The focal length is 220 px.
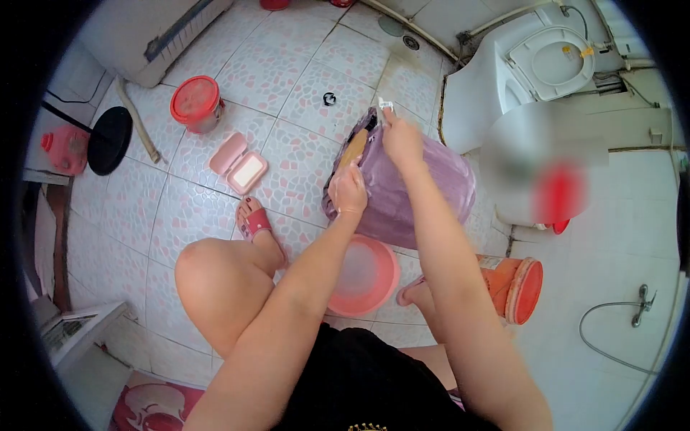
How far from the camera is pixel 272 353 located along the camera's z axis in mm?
193

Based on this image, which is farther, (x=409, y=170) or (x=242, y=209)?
(x=242, y=209)

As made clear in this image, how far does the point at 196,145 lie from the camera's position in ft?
1.751

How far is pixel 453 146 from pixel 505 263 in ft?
1.981

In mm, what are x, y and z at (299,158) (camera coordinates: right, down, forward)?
(-185, -205, 684)

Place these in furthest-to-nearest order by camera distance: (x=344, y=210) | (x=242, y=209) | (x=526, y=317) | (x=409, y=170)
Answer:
(x=526, y=317), (x=242, y=209), (x=344, y=210), (x=409, y=170)

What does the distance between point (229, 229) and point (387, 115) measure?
0.546 meters

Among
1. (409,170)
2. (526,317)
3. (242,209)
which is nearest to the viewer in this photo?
(409,170)

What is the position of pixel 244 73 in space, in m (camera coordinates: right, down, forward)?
(-0.389, -0.514, 0.568)

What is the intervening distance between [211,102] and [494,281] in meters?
1.246

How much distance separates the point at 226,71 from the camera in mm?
534

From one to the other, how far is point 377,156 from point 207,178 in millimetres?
515

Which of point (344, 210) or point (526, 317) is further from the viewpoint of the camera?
point (526, 317)

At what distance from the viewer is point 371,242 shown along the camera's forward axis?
729 millimetres

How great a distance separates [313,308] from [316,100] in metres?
0.685

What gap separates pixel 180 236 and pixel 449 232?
0.717 meters

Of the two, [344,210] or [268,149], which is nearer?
[344,210]

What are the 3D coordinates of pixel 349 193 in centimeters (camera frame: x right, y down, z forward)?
(-1.4, -5.6, 43.3)

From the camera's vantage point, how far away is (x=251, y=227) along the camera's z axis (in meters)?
0.585

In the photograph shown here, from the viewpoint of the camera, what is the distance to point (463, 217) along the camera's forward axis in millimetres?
542

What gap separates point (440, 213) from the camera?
29.5 cm

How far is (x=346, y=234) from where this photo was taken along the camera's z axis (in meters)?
0.408

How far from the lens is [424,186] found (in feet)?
1.035
